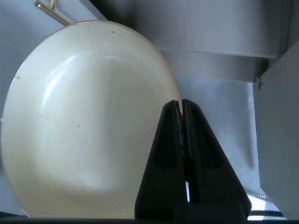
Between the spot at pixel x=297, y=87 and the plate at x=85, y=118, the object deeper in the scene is the spot at pixel x=297, y=87.
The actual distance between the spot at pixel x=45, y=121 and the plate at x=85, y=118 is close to 3.8 cm.
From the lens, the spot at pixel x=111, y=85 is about 18.3 cm away.
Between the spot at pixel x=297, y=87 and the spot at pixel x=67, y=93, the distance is 37.7 cm.
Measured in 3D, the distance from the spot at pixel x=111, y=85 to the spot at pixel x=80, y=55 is 3.8 cm.
